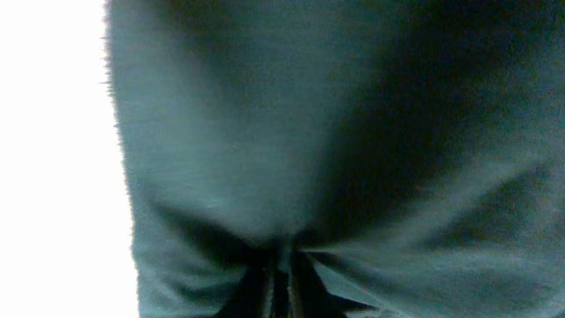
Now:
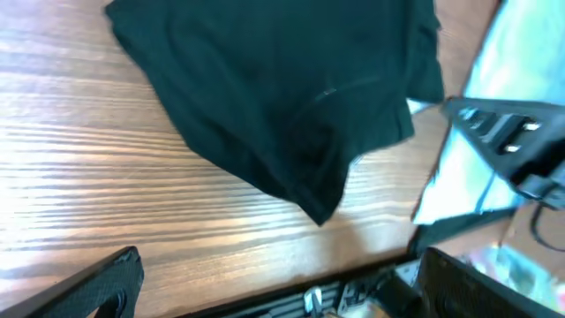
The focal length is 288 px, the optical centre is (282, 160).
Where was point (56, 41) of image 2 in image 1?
out of view
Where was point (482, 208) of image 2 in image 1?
out of view
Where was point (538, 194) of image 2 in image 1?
out of view
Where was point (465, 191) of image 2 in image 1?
out of view
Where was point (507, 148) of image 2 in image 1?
out of view
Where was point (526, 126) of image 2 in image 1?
out of view
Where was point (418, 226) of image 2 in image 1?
out of view
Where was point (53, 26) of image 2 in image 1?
out of view
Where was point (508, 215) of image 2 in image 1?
out of view
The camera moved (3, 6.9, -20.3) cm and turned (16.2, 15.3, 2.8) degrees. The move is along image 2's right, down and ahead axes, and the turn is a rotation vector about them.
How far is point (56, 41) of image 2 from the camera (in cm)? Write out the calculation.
Same point in image 1: out of view, so can't triangulate
Depth by eye: about 19.5 cm
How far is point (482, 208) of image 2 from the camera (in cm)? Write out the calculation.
Same point in image 1: out of view, so can't triangulate
Depth by eye: about 60.9 cm
